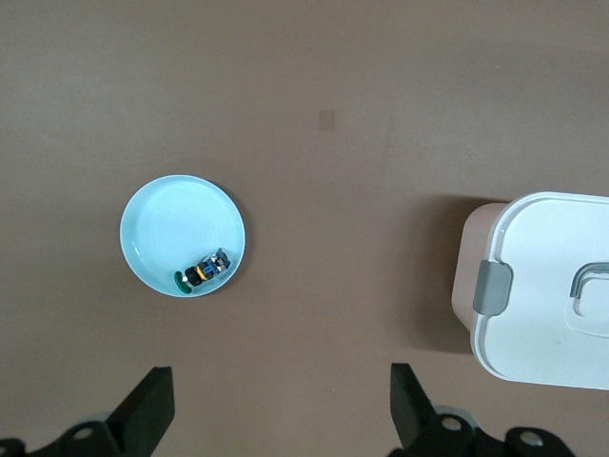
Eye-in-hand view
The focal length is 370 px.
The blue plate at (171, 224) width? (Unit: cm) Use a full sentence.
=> The blue plate at (171, 224) is approximately 19 cm in width.
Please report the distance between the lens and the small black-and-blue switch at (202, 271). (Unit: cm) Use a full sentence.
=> The camera sees the small black-and-blue switch at (202, 271) at a depth of 54 cm.
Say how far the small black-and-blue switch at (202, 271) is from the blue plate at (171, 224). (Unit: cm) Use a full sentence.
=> A straight line from the small black-and-blue switch at (202, 271) to the blue plate at (171, 224) would be 9 cm long.
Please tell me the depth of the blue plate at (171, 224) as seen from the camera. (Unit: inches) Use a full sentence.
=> The camera sees the blue plate at (171, 224) at a depth of 22 in.
